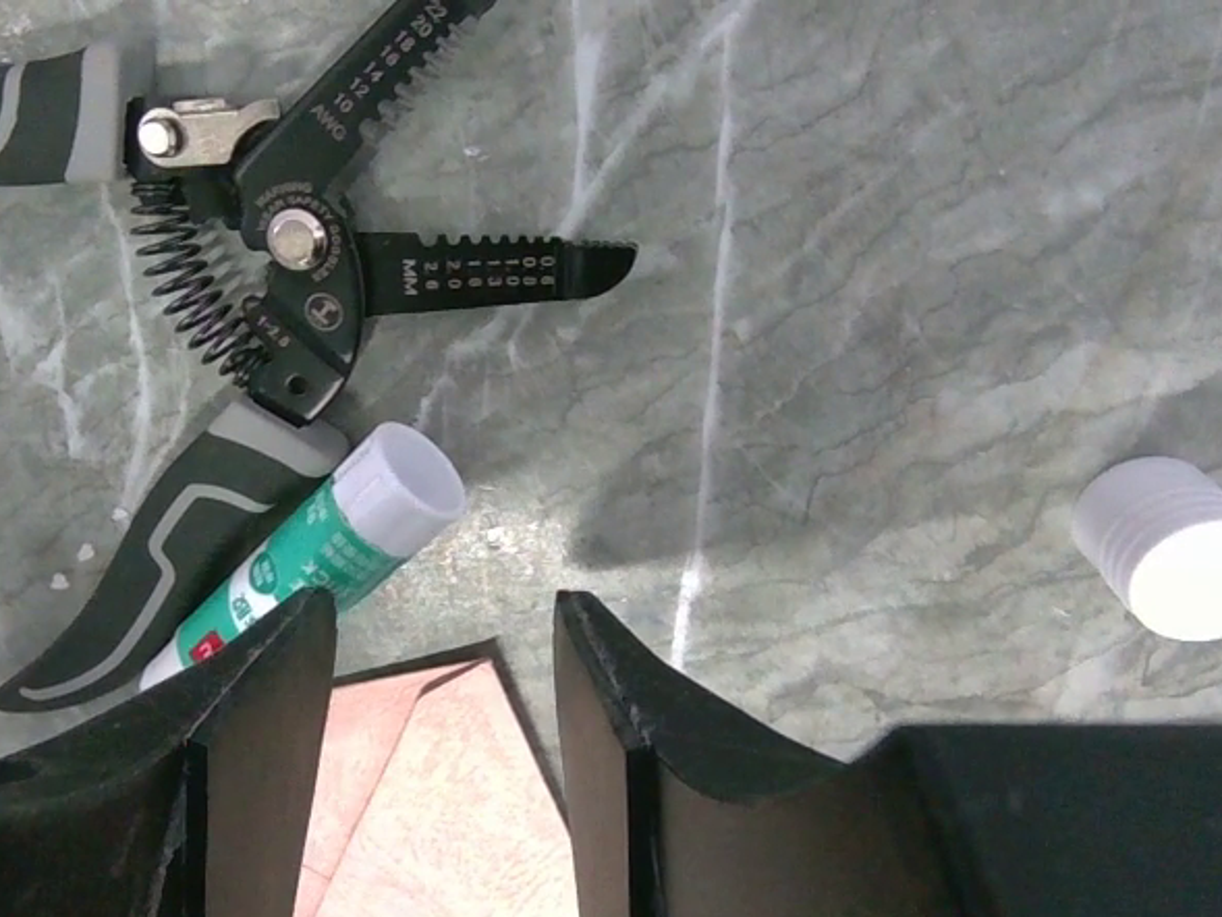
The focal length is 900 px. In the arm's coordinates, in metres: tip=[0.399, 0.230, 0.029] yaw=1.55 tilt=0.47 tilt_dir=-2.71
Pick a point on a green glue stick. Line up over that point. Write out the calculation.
Green glue stick: pixel (386, 503)
Spot straight below the gripper: (468, 555)
Error right in the image: about -0.008 m
Error up in the image: about 0.021 m
Image right, in the arm's axes = (cos(yaw), sin(yaw)) = (cos(1.55), sin(1.55)) = (0.021, 1.000)
Image up, in the arm's axes = (-sin(yaw), cos(yaw)) = (-1.000, 0.021)
Move = error right * image right + error up * image up = -0.008 * (0.021, 1.000) + 0.021 * (-1.000, 0.021) = (-0.021, -0.008) m
Goal = tip + move = (0.399, 0.230) + (-0.021, -0.008) = (0.378, 0.222) m
Distance to move = sqrt((-0.021)^2 + (-0.008)^2) = 0.022 m
Lined up already (within 0.02 m)? 0.022 >= 0.02, so no
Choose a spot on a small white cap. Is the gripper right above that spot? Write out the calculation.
Small white cap: pixel (1185, 550)
Spot straight below the gripper: (468, 555)
Error right in the image: about 0.104 m
Error up in the image: about 0.022 m
Image right, in the arm's axes = (cos(yaw), sin(yaw)) = (cos(1.55), sin(1.55)) = (0.021, 1.000)
Image up, in the arm's axes = (-sin(yaw), cos(yaw)) = (-1.000, 0.021)
Move = error right * image right + error up * image up = 0.104 * (0.021, 1.000) + 0.022 * (-1.000, 0.021) = (-0.020, 0.104) m
Goal = tip + move = (0.399, 0.230) + (-0.020, 0.104) = (0.379, 0.334) m
Distance to move = sqrt((-0.020)^2 + 0.104^2) = 0.106 m
Lined up (within 0.02 m)? 0.106 >= 0.02, so no
